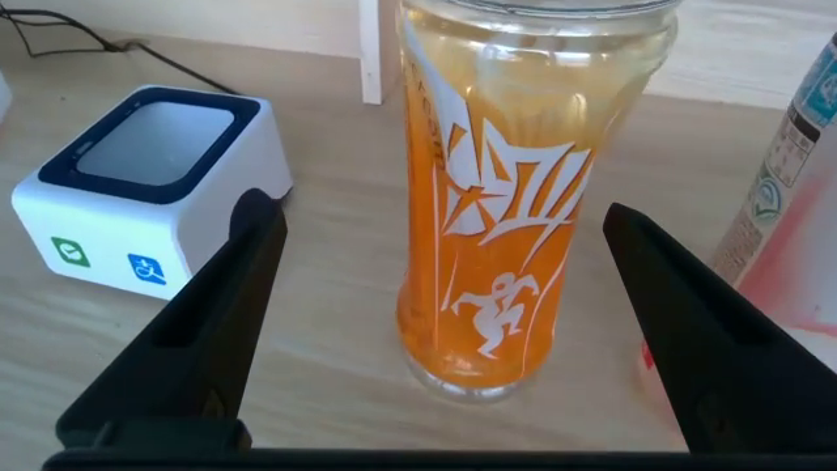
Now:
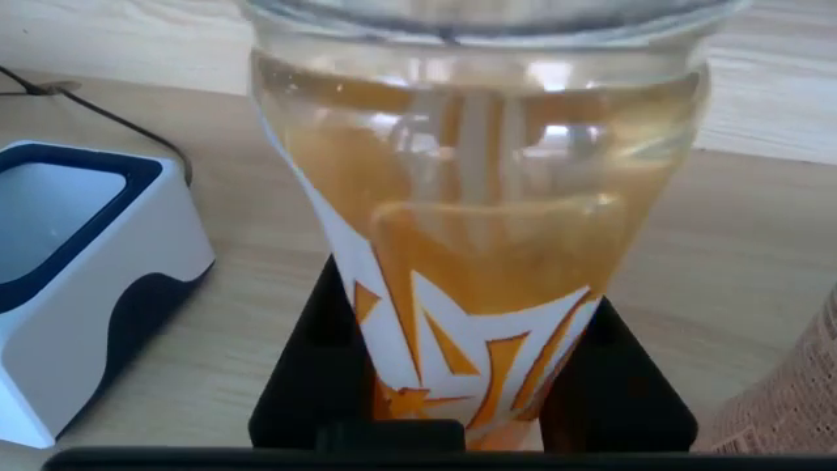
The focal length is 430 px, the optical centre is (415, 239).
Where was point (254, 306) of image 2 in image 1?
[327, 221]
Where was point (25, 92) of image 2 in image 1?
[102, 49]
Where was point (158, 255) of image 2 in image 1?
[258, 175]
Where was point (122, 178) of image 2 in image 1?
[230, 113]
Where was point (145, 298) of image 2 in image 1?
[250, 208]
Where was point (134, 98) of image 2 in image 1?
[198, 55]
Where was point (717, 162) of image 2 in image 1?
[726, 115]
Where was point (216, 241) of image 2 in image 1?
[293, 172]
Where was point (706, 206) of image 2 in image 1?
[711, 152]
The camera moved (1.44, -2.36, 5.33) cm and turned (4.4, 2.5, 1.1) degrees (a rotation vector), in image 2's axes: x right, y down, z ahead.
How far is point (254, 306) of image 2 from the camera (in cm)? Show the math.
Same point in image 1: (327, 221)
Lens distortion: small
Without the rotation = (327, 221) rotated by (-4.4, -2.5, -1.1) degrees = (307, 256)
Parallax in x = 307 - 254 = 53 px
Pixels from centre = 307 - 415 = -108 px
Depth = (focal length · move right - pixels from centre · move ahead) / parallax = (430 · 1.44 - (-108) · 5.33) / 53 = (619.2 - (-575.64)) / 53 = 1194.84 / 53 = 22.5 cm
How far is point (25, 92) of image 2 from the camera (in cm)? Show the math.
Same point in image 1: (102, 49)
Lens distortion: small
Without the rotation = (102, 49) rotated by (-4.4, -2.5, -1.1) degrees = (79, 88)
Parallax in x = 79 - 25 = 54 px
Pixels from centre = 79 - 415 = -336 px
Depth = (focal length · move right - pixels from centre · move ahead) / parallax = (430 · 1.44 - (-336) · 5.33) / 54 = (619.2 - (-1790.88)) / 54 = 2410.08 / 54 = 44.6 cm
